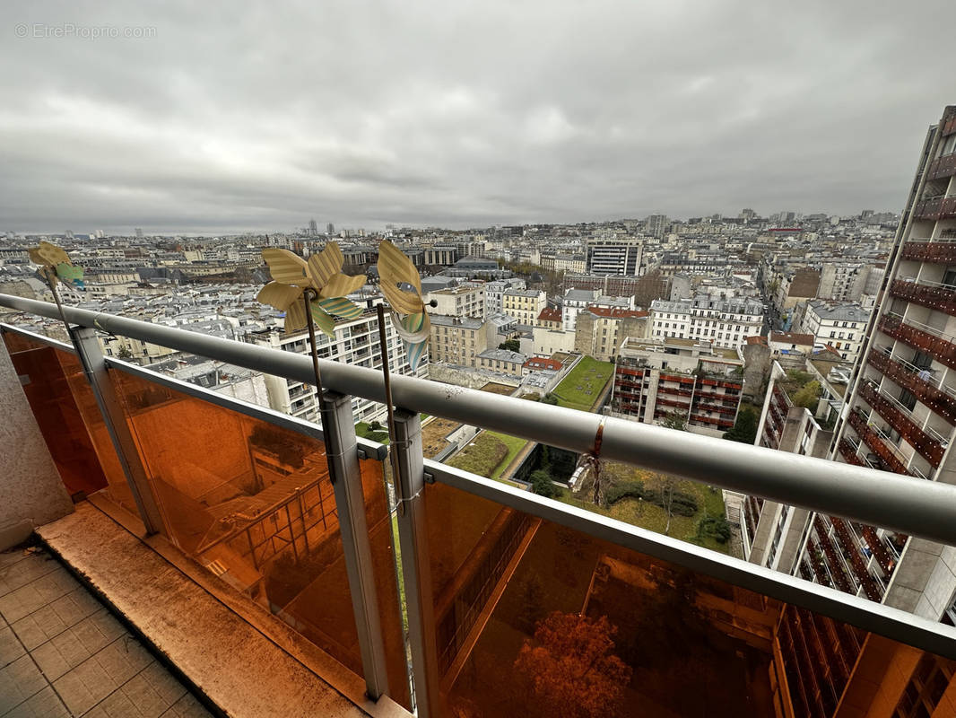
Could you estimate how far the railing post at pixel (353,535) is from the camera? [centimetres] It's about 123.2 centimetres away.
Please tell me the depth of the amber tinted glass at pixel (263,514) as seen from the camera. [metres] Depth: 1.466 metres.
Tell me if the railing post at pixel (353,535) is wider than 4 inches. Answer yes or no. no
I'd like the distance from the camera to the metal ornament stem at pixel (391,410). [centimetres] About 97.6 centimetres.
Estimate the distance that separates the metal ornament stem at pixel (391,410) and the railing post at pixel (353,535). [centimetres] Just about 46.6 centimetres.
